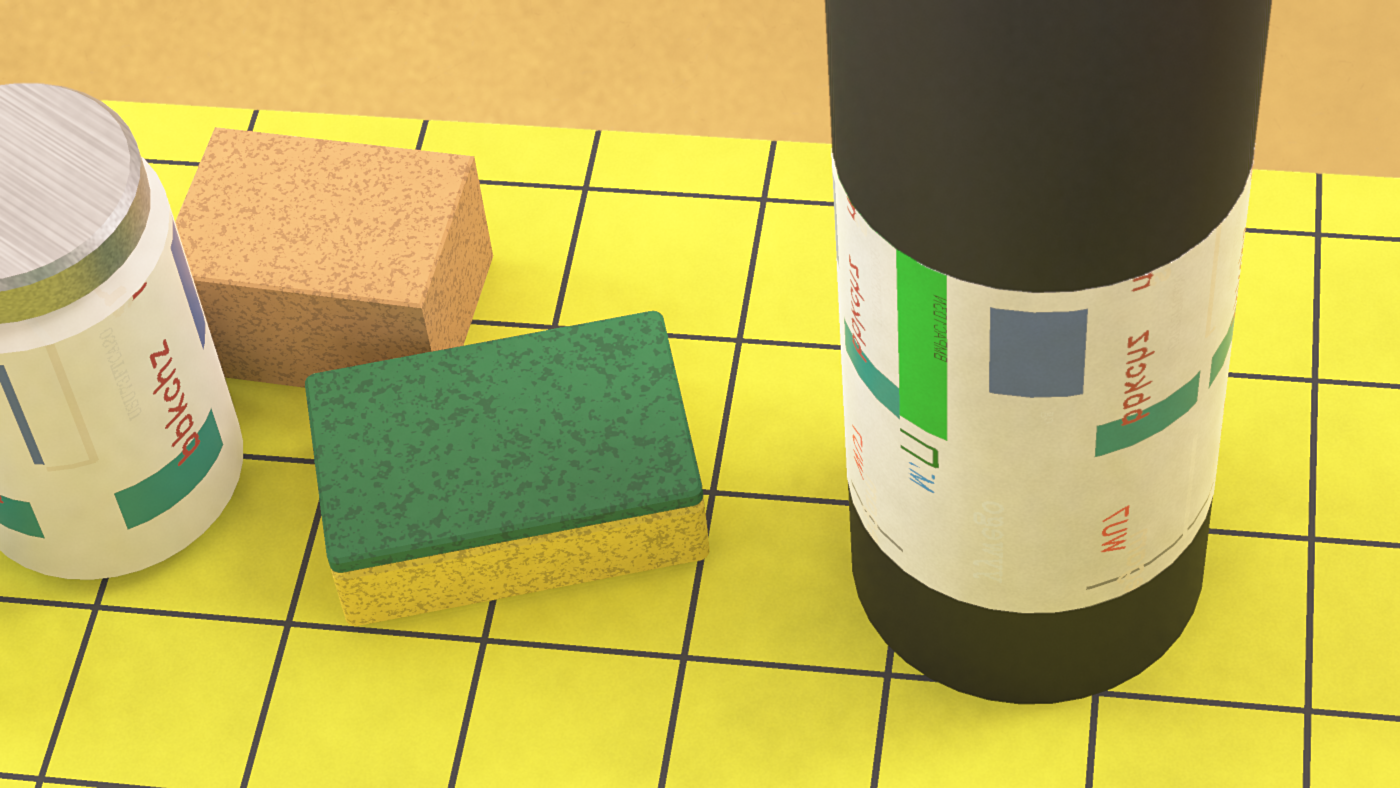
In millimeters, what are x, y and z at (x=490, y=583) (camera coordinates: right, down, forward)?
(-52, 47, 726)

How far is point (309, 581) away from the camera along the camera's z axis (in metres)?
0.741

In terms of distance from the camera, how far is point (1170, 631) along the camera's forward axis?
705 millimetres

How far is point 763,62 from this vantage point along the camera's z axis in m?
1.964

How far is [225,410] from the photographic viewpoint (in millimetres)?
741

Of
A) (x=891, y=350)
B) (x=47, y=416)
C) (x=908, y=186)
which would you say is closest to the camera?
(x=908, y=186)

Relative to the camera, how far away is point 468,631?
0.729m

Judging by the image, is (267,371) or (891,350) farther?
(267,371)

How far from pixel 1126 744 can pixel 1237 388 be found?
4.43 inches

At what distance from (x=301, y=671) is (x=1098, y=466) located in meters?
0.215

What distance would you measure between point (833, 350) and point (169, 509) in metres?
0.179

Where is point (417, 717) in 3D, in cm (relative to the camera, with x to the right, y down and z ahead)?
(-6.9, 7.9, 71.4)

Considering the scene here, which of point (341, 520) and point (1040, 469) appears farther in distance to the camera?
point (341, 520)

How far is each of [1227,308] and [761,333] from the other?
0.185 meters

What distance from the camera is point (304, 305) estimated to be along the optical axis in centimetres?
75.0

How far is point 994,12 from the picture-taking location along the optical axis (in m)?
0.524

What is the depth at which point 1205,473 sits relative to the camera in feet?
2.187
